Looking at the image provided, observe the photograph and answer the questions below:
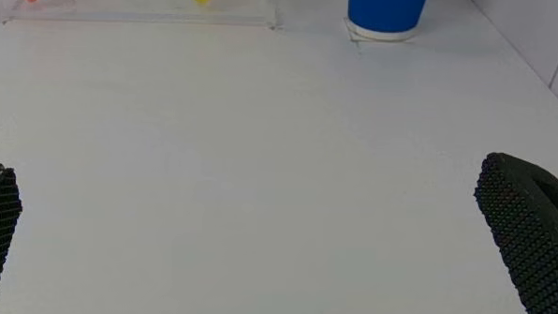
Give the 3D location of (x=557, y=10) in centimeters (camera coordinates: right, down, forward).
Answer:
(20.0, -10.5, 48.0)

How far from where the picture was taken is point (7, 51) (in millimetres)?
462

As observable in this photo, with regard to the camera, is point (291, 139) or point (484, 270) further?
point (291, 139)

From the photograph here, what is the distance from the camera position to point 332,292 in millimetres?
290

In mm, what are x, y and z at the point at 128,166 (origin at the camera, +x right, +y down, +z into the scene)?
(-90, 6, 355)

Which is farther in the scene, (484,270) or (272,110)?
(272,110)

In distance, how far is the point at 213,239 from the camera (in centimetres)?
31.1

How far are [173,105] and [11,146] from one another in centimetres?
11.2

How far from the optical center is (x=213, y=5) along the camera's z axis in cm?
54.3

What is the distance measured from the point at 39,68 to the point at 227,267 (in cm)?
24.5

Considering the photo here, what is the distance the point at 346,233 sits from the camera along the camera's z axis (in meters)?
0.326

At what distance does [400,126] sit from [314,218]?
4.65 inches

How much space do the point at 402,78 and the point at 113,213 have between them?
0.254m

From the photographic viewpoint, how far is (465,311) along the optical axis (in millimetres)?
290

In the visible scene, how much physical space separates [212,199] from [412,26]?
0.895 ft

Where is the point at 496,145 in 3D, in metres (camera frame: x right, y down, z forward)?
(0.137, -0.006, 0.411)

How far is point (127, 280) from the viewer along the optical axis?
28.1 cm

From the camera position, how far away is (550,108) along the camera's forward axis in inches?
18.13

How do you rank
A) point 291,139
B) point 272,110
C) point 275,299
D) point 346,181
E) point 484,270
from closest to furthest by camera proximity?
1. point 275,299
2. point 484,270
3. point 346,181
4. point 291,139
5. point 272,110

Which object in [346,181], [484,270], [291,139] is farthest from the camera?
[291,139]

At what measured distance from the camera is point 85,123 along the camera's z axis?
38.9cm

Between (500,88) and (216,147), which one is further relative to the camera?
(500,88)

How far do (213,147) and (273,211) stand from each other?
0.223 ft
